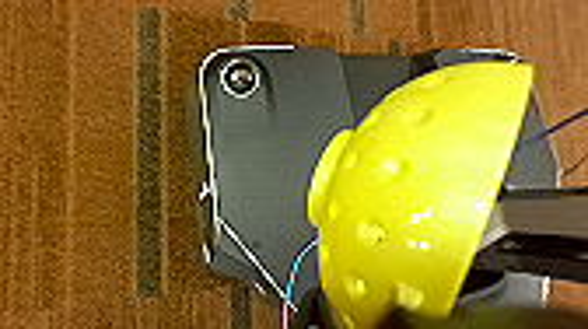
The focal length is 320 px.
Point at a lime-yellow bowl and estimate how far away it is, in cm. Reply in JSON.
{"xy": [421, 194], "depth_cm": 8.0}
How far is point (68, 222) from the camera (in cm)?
62.5
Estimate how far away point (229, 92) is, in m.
0.454
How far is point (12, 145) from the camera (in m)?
0.608
